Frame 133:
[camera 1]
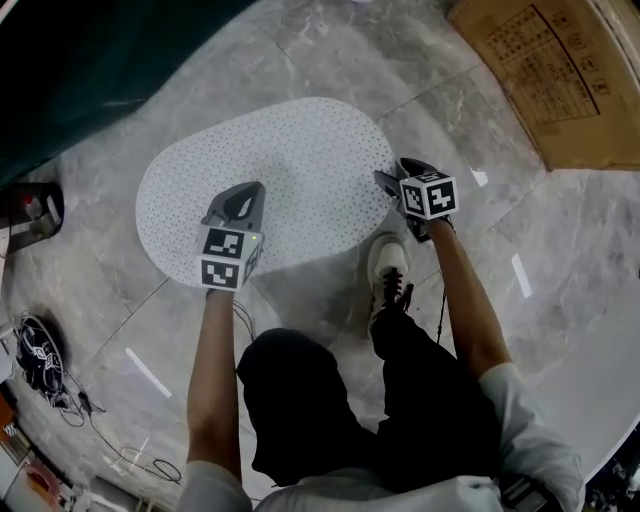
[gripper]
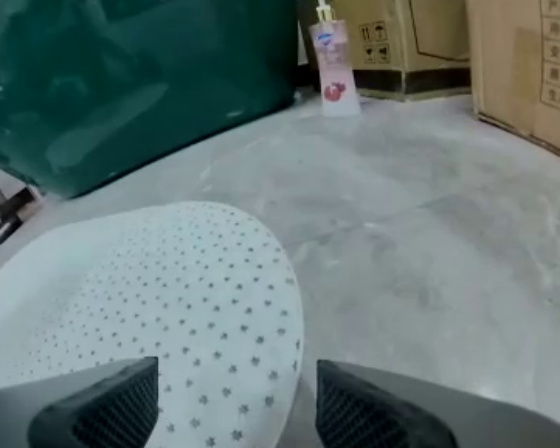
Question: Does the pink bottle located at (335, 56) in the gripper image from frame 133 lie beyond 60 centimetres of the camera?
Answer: No.

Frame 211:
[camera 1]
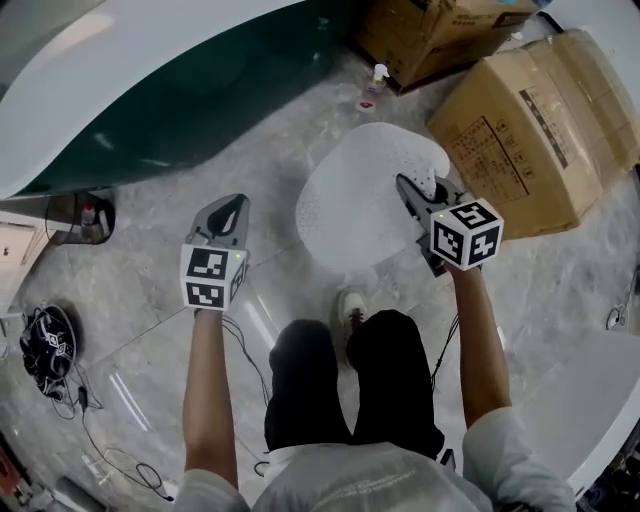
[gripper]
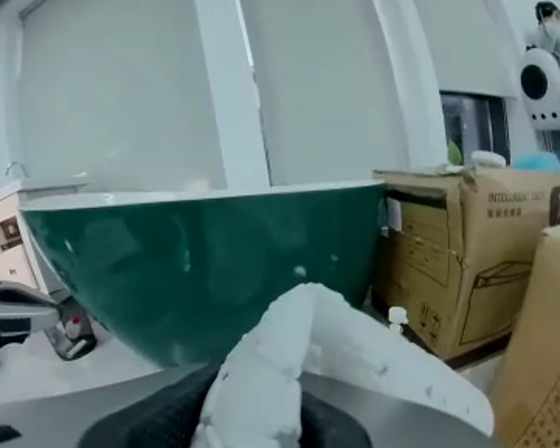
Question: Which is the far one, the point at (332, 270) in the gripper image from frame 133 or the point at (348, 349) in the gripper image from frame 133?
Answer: point at (332, 270) in the gripper image from frame 133

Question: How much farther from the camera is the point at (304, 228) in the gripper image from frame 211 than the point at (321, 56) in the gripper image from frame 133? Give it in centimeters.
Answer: 14.2

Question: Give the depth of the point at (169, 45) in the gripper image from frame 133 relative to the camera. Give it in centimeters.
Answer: 40.2

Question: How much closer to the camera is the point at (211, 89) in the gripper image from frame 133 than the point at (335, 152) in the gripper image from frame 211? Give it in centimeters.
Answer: 72.7

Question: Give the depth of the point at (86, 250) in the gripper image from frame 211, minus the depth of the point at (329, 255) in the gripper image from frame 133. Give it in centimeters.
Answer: 26.3

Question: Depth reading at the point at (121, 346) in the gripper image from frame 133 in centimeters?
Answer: 10.8

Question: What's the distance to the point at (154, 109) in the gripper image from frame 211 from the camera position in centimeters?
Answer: 112.3

